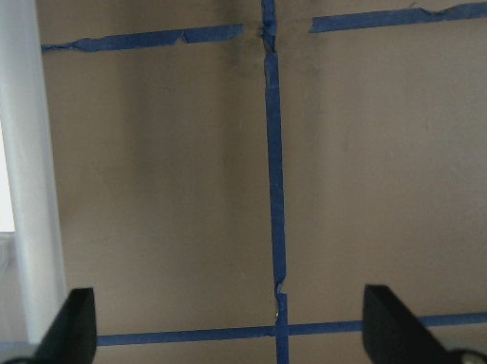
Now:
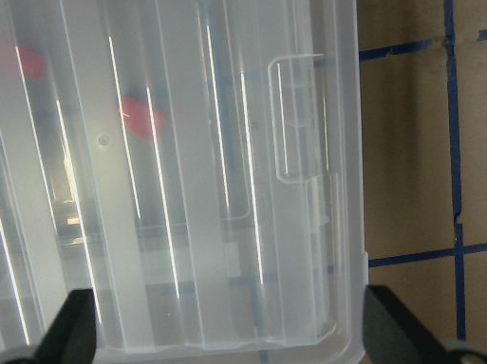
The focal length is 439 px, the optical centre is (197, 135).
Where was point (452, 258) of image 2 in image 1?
[272, 339]
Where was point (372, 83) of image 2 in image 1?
[156, 84]
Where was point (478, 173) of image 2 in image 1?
[310, 227]
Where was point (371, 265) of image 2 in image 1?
[162, 341]
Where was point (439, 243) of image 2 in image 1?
[252, 318]
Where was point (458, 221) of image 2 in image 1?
[281, 290]
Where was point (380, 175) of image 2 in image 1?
[170, 218]
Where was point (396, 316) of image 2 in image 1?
on the gripper
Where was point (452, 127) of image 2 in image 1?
[272, 158]
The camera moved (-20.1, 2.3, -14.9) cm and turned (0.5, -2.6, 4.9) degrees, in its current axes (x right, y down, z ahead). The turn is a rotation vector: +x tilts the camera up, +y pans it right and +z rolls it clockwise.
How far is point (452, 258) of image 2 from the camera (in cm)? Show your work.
Match in image 1: (272, 339)
Lens distortion: small
Without the rotation = (272, 339) rotated by (-0.5, 2.6, -4.9) degrees = (311, 338)
Disparity in x = 311 - 452 = -141 px
Pixels from centre = 311 - 197 = 114 px
Depth = (focal length × move right - pixels from centre × move ahead) / disparity = (439 × (-20.1) - 114 × (-14.9)) / (-141) = (-8823.9 - (-1698.6)) / (-141) = -7125.3 / (-141) = 50.5 cm
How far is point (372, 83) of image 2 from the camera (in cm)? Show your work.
Match in image 1: (156, 84)
Lens distortion: small
Without the rotation = (156, 84) rotated by (-0.5, 2.6, -4.9) degrees = (172, 91)
Disparity in x = 172 - 372 = -200 px
Pixels from centre = 172 - 197 = -25 px
Depth = (focal length × move right - pixels from centre × move ahead) / disparity = (439 × (-20.1) - (-25) × (-14.9)) / (-200) = (-8823.9 - 372.5) / (-200) = -9196.4 / (-200) = 46.0 cm
